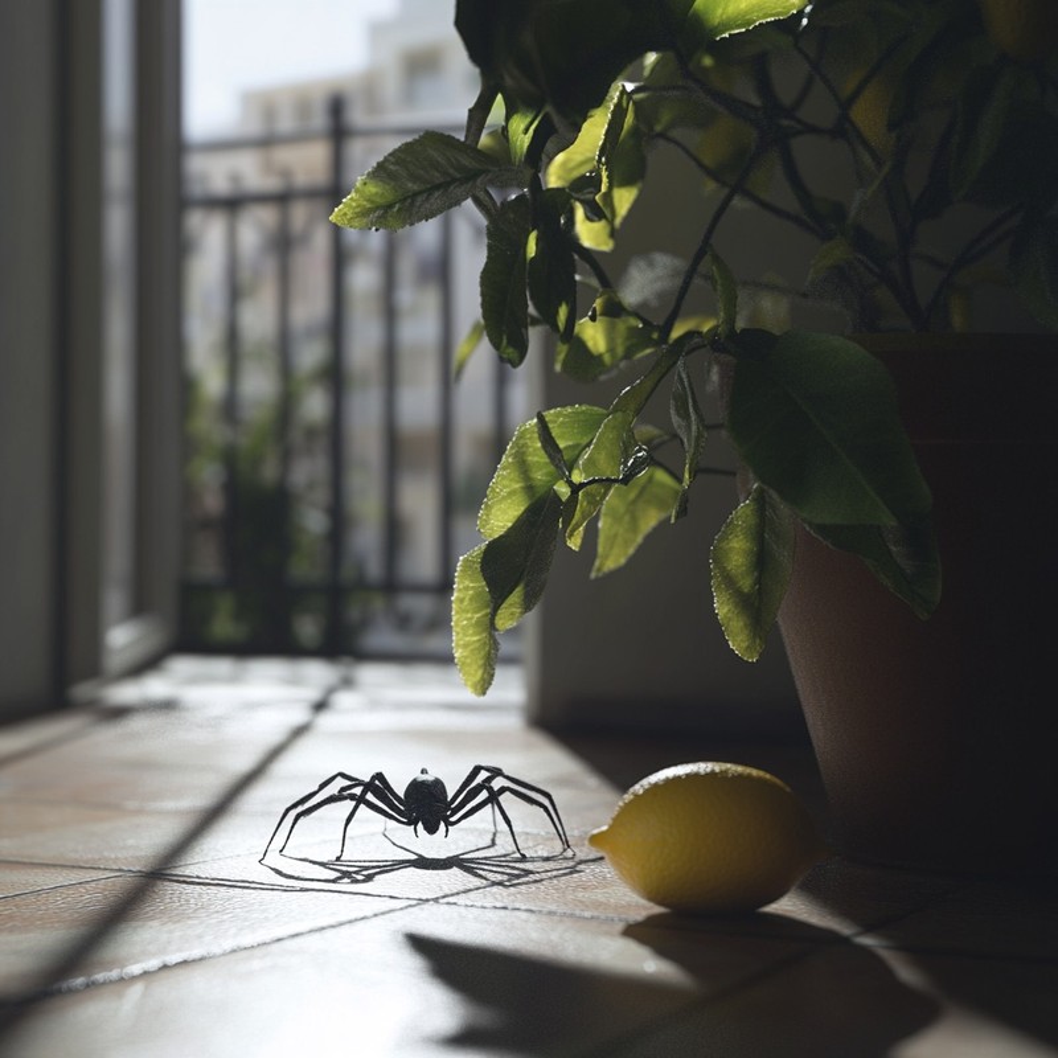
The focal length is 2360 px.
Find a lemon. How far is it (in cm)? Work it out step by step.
Position in the image: (710, 839)
Opposite edges: (589, 836), (819, 839)
Apparent span = √((819 − 589)² + (839 − 836)²) = 230 px
True span ≈ 8.0 cm
Distance from the camera = focal length × true span / apparent span = 2360 × 8.0 / 230 = 82.1 cm
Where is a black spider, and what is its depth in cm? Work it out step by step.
Position in the image: (418, 802)
Opposite edges: (283, 812), (553, 799)
Apparent span = √((553 − 283)² + (812 − 799)²) = 270 px
True span ≈ 10.9 cm
Distance from the camera = focal length × true span / apparent span = 2360 × 10.9 / 270 = 95.3 cm
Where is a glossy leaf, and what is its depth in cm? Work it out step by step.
Position in the image: (823, 431)
Opposite edges: (741, 333), (907, 524)
Apparent span = √((907 − 741)² + (524 − 333)²) = 253 px
True span ≈ 8.6 cm
Distance from the camera = focal length × true span / apparent span = 2360 × 8.6 / 253 = 80.2 cm
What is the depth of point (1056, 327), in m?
0.91
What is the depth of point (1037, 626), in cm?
90.9
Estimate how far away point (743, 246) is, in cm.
134.8
